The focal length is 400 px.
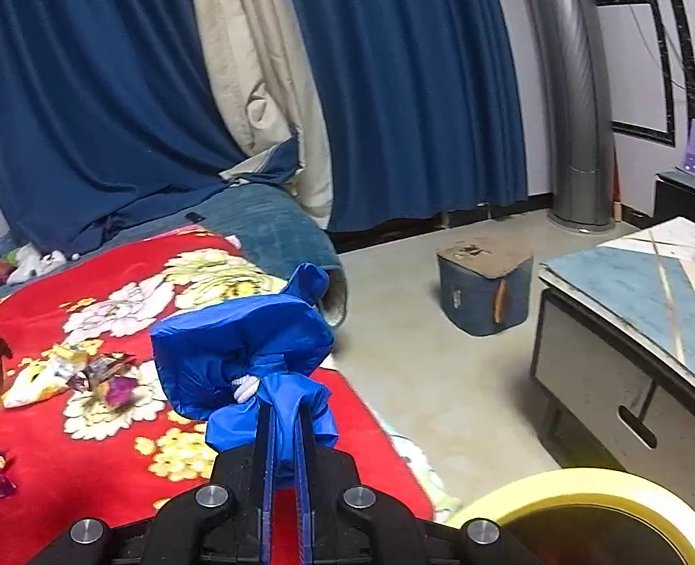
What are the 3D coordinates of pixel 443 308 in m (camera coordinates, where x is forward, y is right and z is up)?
(1.415, 0.347, -0.089)

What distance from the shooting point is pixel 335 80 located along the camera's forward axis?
164.3 cm

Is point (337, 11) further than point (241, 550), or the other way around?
point (337, 11)

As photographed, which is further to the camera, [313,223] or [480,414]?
[313,223]

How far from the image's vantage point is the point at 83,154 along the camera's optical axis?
4.458 feet

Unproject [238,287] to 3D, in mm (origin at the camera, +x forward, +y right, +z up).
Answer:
(403, -113, -5)

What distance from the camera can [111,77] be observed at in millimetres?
1331

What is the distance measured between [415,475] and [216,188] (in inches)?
60.40

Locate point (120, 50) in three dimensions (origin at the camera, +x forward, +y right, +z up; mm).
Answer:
(1308, -919, 1041)

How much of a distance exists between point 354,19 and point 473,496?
1.848 m

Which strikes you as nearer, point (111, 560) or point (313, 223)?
point (111, 560)

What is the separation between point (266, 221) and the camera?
1051 millimetres

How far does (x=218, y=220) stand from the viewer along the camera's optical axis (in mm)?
1139

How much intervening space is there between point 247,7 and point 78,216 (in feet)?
3.746

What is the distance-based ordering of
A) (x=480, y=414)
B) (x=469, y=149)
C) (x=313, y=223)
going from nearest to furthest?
(x=480, y=414) → (x=313, y=223) → (x=469, y=149)

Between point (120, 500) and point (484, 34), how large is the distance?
219.4 centimetres

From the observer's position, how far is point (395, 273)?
1744 mm

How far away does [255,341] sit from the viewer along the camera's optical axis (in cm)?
12.1

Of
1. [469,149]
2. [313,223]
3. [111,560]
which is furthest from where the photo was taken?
[469,149]

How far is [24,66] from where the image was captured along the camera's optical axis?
110.2 cm

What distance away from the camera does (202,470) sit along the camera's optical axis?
211 mm

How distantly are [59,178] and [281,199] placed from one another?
98.4cm

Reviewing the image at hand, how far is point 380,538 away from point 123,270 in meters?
0.615
